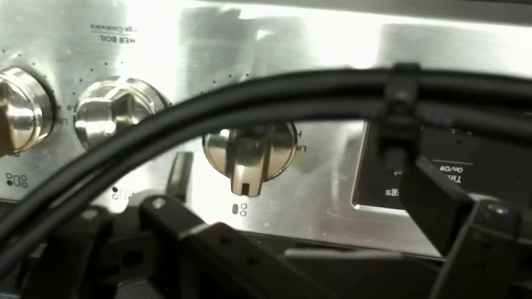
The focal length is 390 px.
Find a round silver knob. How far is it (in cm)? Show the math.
Pixel: (119, 99)
Opposite edges: (74, 126), (149, 85)
Size in the image = √((149 - 74)² + (126 - 85)²) = 85 px
Real size ≈ 4.5 cm
Distance = focal length × real size / size in the image = 390 × 4.5 / 85 = 20.6 cm
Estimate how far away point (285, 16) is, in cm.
19.2
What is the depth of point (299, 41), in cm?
19.6
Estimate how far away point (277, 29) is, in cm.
19.5
